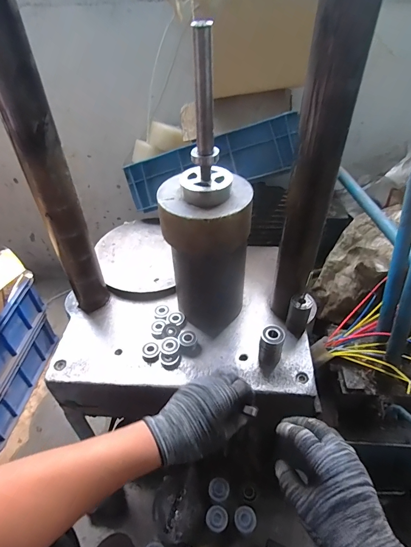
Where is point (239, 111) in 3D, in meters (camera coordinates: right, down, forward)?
(0.076, -0.368, 0.770)

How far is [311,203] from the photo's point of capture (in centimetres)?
49.4

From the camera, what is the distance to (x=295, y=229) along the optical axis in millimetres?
539

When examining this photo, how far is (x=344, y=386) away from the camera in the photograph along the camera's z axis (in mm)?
649

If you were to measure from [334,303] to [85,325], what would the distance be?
540 mm

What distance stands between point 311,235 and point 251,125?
0.349 meters

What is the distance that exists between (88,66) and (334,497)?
1.090 metres

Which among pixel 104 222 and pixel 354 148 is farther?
pixel 104 222

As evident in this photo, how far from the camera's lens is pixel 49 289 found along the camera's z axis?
137.0 centimetres

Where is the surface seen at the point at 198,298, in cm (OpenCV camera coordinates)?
(-1.3, 4.6, 62.4)

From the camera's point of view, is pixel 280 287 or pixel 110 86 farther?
pixel 110 86

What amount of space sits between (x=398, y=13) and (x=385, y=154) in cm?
33.8

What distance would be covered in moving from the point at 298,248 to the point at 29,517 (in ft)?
1.601

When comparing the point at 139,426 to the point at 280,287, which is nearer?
the point at 139,426

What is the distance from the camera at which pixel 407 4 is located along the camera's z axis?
0.827 meters

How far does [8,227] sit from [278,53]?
1.118 meters

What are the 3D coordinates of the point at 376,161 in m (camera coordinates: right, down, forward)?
(0.518, -0.338, 1.027)

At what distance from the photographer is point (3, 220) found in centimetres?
128.1

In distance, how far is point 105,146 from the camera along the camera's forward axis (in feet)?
3.525

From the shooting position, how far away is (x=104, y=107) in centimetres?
100.8

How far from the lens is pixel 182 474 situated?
2.546ft

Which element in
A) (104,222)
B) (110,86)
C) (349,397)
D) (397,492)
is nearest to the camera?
(349,397)

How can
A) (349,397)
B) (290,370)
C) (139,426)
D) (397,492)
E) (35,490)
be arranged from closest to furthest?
1. (35,490)
2. (139,426)
3. (290,370)
4. (349,397)
5. (397,492)
